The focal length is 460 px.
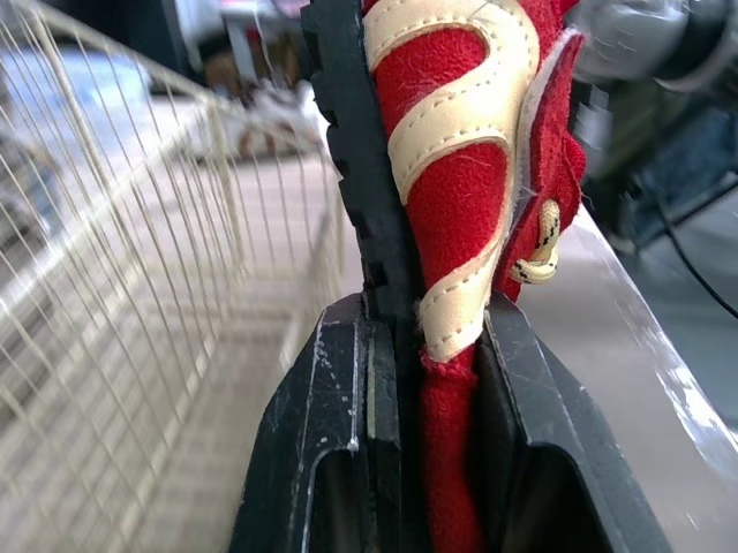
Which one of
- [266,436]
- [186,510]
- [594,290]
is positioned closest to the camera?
[266,436]

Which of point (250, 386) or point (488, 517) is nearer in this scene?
point (488, 517)

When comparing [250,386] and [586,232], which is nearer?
[250,386]

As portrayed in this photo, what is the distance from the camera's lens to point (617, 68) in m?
0.26

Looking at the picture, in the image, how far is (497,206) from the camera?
0.07 metres

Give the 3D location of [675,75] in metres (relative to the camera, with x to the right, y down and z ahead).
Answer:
(0.185, -0.120, 0.273)

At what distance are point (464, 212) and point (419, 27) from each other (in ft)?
0.10

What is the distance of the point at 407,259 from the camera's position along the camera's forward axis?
7.4 centimetres

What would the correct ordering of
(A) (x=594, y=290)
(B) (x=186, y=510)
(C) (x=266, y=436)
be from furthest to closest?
(A) (x=594, y=290), (B) (x=186, y=510), (C) (x=266, y=436)

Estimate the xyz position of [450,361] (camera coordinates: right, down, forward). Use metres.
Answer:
(0.011, 0.013, 0.066)

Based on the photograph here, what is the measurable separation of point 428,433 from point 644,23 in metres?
0.28

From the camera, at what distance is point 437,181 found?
0.226 ft

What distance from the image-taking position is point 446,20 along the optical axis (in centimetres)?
7.1

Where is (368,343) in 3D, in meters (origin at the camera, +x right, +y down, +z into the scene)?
(-0.001, 0.011, 0.070)

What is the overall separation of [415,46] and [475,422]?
0.194 feet

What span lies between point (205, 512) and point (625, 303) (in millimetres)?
293

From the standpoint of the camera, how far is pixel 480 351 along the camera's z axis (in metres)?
0.07

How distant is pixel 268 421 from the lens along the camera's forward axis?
0.199 ft

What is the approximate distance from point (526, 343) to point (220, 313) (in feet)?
0.87

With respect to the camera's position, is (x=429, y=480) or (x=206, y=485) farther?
(x=206, y=485)

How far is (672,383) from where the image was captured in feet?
0.86

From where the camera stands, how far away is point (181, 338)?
0.938 ft

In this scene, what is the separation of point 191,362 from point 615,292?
0.29 metres
